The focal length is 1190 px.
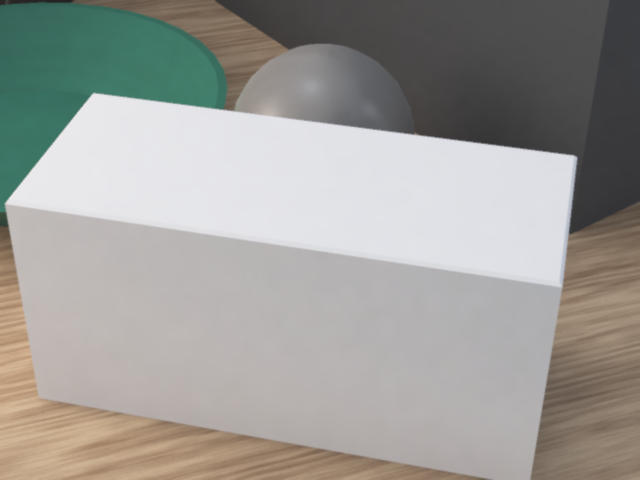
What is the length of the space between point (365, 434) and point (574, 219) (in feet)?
0.390

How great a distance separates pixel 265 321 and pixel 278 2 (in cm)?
22.3

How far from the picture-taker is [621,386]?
32.0 centimetres

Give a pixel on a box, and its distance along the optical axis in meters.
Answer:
[297,281], 0.269 meters

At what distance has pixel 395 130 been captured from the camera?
0.349 metres

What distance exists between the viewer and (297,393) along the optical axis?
290 millimetres

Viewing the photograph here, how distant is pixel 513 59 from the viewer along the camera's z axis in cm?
36.9

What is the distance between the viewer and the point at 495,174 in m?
0.287

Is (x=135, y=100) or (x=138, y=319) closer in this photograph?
(x=138, y=319)

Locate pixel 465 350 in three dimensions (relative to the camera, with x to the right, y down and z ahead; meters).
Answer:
(0.033, 0.025, 0.269)

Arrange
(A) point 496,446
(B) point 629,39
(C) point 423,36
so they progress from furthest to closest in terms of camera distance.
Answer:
(C) point 423,36, (B) point 629,39, (A) point 496,446

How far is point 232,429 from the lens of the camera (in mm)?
302

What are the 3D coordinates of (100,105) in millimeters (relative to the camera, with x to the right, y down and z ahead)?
(-58, -35, 312)

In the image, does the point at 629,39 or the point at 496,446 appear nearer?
the point at 496,446

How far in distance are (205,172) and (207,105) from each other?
11.3cm

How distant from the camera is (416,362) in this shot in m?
0.275

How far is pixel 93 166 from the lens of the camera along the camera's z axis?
0.288 m

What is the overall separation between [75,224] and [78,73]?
180 millimetres
